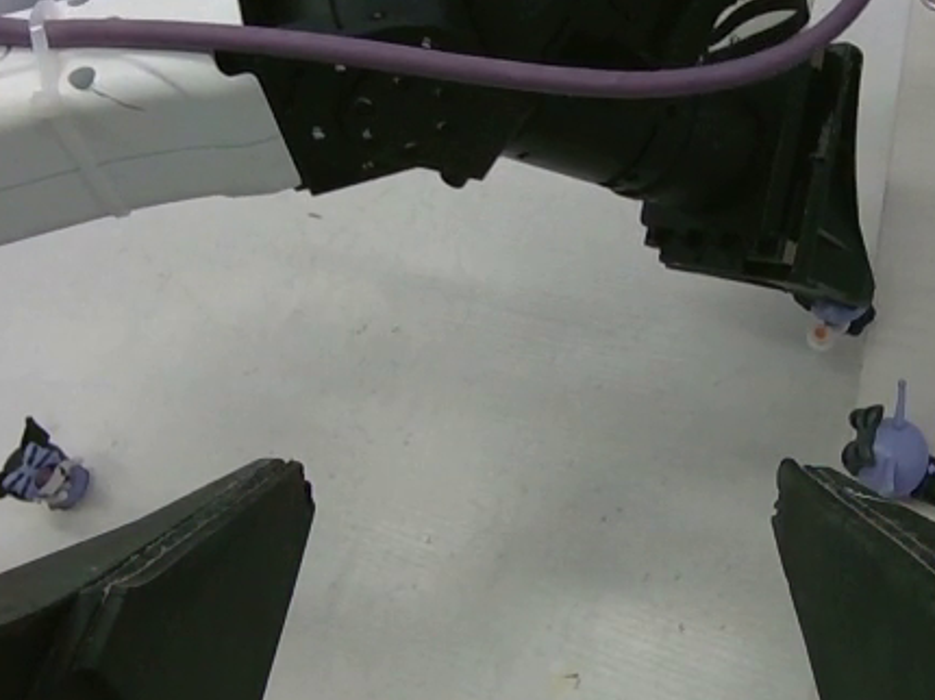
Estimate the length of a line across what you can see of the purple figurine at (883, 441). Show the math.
Real size: about 4.4 cm
Endpoints: (866, 409), (915, 499)
Size in the image = sqrt((915 - 866)^2 + (499 - 409)^2) = 102 px
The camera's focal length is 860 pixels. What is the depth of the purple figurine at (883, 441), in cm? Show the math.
Depth = focal length * real size / size in the image = 860 * 4.4 / 102 = 37.1 cm
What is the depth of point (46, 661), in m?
0.073
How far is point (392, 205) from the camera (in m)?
0.624
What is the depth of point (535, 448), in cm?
51.0
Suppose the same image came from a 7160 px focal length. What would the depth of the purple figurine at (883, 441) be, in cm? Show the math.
Depth = focal length * real size / size in the image = 7160 * 4.4 / 102 = 308.9 cm
